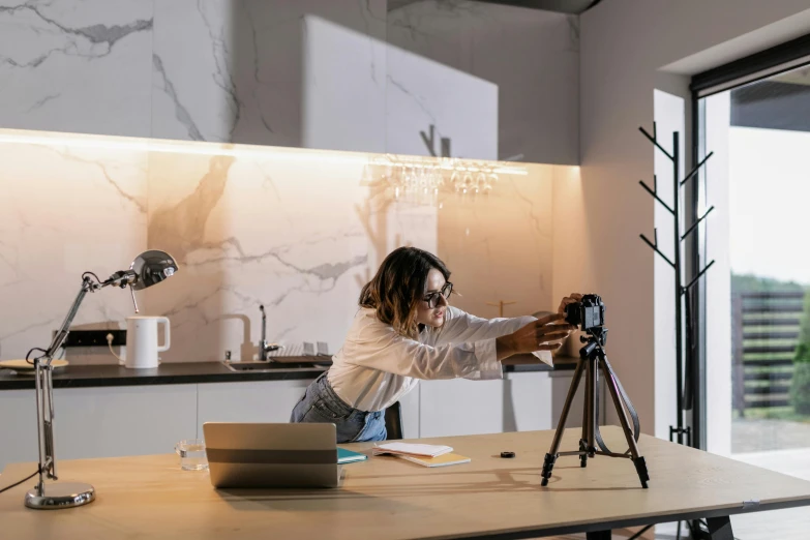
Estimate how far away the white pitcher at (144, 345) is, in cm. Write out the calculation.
Endpoints: (147, 315), (147, 368)
Physical span ≈ 22.9 cm
Span in the image = 368 - 315 = 53 px
Focal length ≈ 820 px
Depth = focal length × physical span / span in the image = 820 × 22.9 / 53 = 354.3 cm
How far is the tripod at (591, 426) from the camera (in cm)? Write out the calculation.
Endpoints: (603, 328), (542, 485)
Physical span ≈ 41.0 cm
Span in the image = √((603 - 542)² + (485 - 328)²) = 168 px
Depth = focal length × physical span / span in the image = 820 × 41.0 / 168 = 200.1 cm
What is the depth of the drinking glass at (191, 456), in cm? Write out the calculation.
Endpoints: (175, 450), (205, 450)
Physical span ≈ 7.9 cm
Span in the image = 205 - 175 = 30 px
Depth = focal length × physical span / span in the image = 820 × 7.9 / 30 = 215.9 cm
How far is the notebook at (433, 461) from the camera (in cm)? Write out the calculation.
Endpoints: (396, 456), (470, 461)
Physical span ≈ 19.8 cm
Span in the image = √((470 - 396)² + (461 - 456)²) = 74 px
Depth = focal length × physical span / span in the image = 820 × 19.8 / 74 = 219.4 cm
